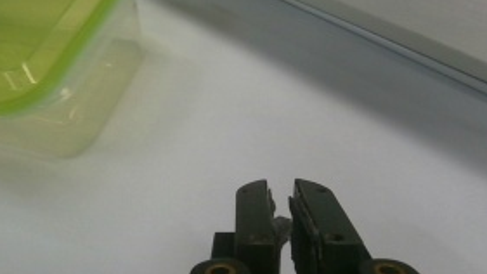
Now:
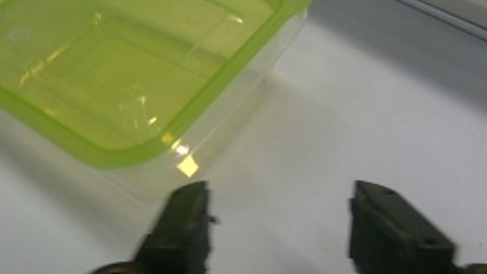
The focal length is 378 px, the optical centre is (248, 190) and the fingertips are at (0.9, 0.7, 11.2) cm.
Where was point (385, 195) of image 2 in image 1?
[254, 251]
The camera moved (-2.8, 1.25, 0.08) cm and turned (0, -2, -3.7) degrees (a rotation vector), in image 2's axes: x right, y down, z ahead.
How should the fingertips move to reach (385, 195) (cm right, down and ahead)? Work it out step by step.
Same point in image 1: (254, 251)
Lens distortion: small
With the camera's turn undone = (254, 251) rotated by (0, 2, 3.7) degrees = (263, 252)
Shift in x = 263 - 385 = -122 px
Pixels from centre = 263 - 248 = 15 px
Depth = (focal length * move right - pixels from centre * move ahead) / shift = (378 * (-2.8) - 15 * 0.08) / (-122) = (-1058.4 - 1.2) / (-122) = -1059.6 / (-122) = 8.7 cm
Right of the camera = (x - centre x) * depth / focal length = (385 - 248) * 8.7 / 378 = 3.2 cm
Down from the camera = (y - centre y) * depth / focal length = (195 - 190) * 8.7 / 378 = 0.1 cm
Offset = (right, down, depth) - fingertips = (3.2, 0.1, 8.7) - (0.9, 0.7, 11.2) = (2.3, -0.6, -2.5) cm
Would the fingertips close on that exact spot? maybe
